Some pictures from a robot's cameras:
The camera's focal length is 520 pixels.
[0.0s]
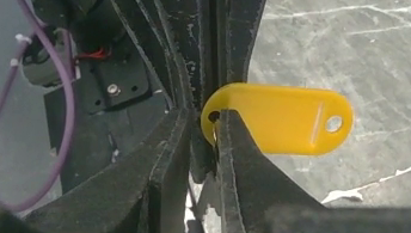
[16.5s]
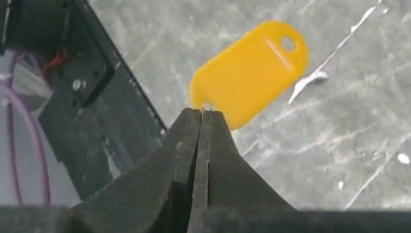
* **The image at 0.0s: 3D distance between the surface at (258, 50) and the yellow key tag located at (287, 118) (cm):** 36.5
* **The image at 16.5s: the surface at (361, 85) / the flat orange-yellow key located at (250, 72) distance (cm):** 20.6
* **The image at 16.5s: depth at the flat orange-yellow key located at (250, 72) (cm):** 15.9
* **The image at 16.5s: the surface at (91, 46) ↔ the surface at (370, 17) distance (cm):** 28.6
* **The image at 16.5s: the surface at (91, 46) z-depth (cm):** 51.7
